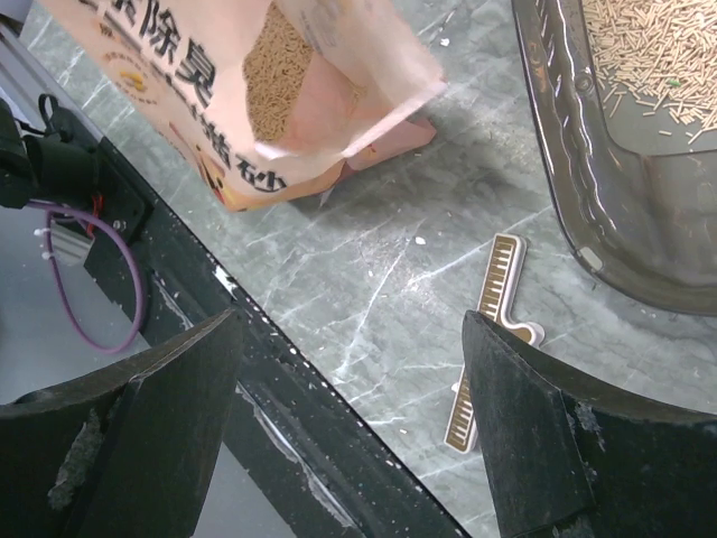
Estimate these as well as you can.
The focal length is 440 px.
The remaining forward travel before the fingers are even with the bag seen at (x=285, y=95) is 10.0 centimeters.
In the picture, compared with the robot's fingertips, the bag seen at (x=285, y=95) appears higher.
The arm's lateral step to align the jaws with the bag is 3.2 centimeters to the left.
